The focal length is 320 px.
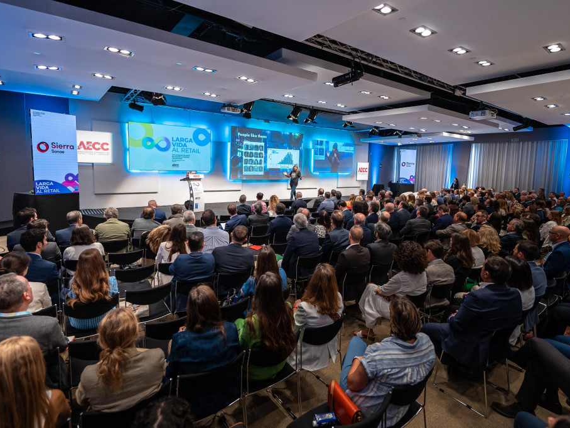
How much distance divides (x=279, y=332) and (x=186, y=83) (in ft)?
22.2

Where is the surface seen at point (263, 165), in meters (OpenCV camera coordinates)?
(-0.97, -2.15, 14.10)

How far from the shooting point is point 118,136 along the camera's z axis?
10.4m

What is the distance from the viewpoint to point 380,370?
6.02 feet

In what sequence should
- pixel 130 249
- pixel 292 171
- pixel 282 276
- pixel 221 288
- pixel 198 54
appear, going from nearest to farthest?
pixel 282 276 → pixel 221 288 → pixel 198 54 → pixel 130 249 → pixel 292 171

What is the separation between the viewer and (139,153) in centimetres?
1076

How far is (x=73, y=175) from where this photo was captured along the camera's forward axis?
8.17 metres

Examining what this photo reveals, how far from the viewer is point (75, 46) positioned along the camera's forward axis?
192 inches

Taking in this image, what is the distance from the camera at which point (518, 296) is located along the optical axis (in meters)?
2.67

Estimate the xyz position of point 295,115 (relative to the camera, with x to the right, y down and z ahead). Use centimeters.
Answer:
(40, -366, 1188)

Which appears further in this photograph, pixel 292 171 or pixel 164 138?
pixel 292 171

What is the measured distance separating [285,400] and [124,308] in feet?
5.77

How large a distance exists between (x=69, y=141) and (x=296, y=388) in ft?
27.2

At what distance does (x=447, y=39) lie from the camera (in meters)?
4.89

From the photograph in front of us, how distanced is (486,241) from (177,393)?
4.61m

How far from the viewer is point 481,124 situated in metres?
12.1

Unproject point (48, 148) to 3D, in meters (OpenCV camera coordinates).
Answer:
(-5.71, -1.58, 7.64)

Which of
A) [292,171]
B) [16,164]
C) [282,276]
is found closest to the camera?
[282,276]

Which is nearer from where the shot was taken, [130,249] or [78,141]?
[130,249]

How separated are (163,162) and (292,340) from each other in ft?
34.0

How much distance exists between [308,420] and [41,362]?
1506mm

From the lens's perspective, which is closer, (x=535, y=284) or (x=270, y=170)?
(x=535, y=284)

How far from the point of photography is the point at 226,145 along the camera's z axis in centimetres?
1300
